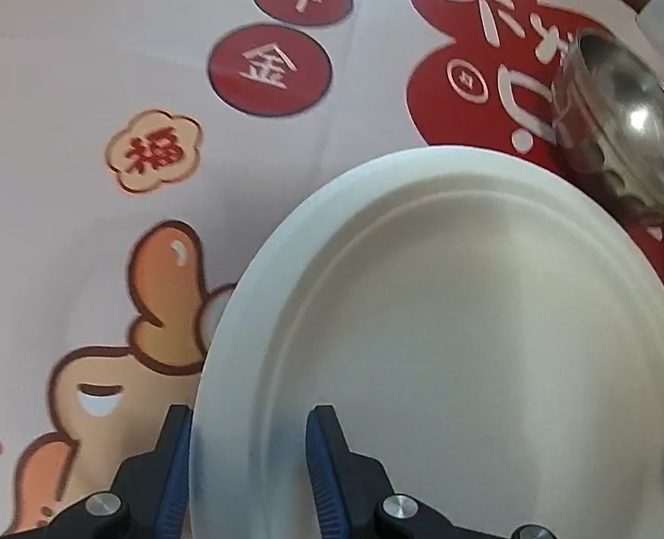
Q: Pick the farther one: pixel 493,387 or pixel 30,491.
A: pixel 493,387
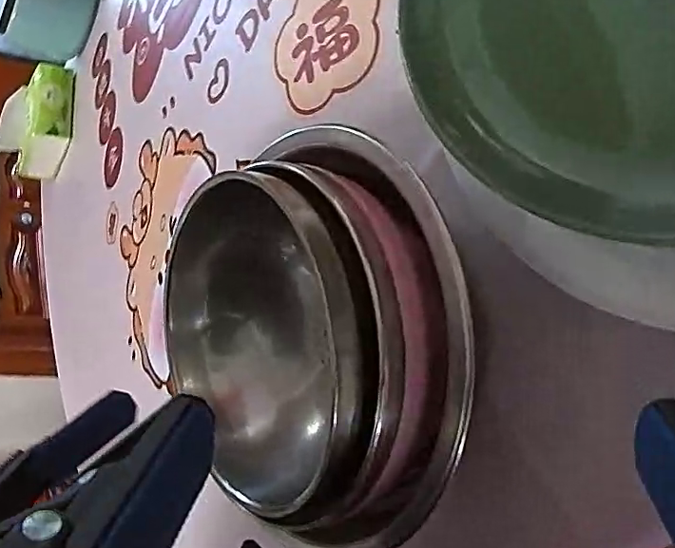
Q: Pick the farther one: pixel 283,107 or pixel 659,526.
A: pixel 283,107
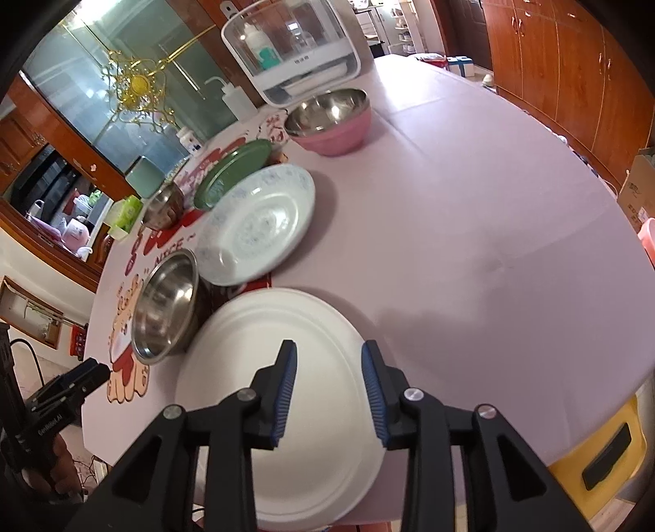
Q: Pick the farther one: pixel 523,365 or pixel 182,230.
A: pixel 182,230
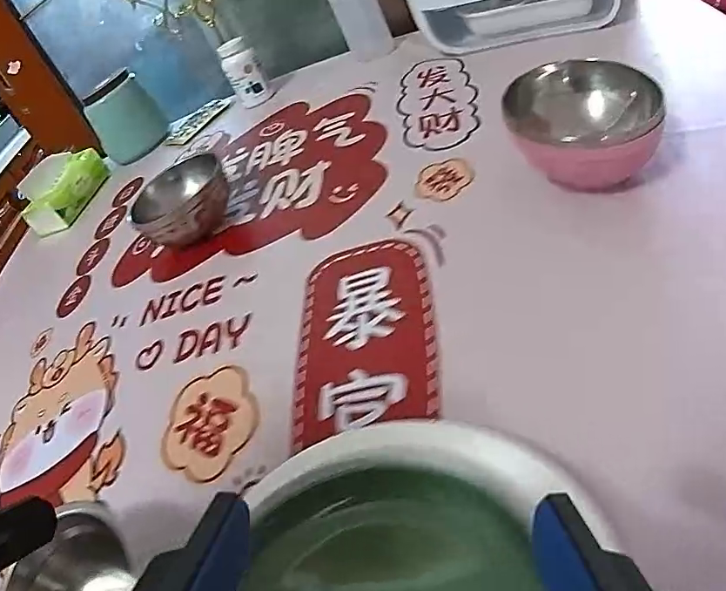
Q: Pick the farther one: pixel 33,450 or pixel 582,299.
A: pixel 33,450
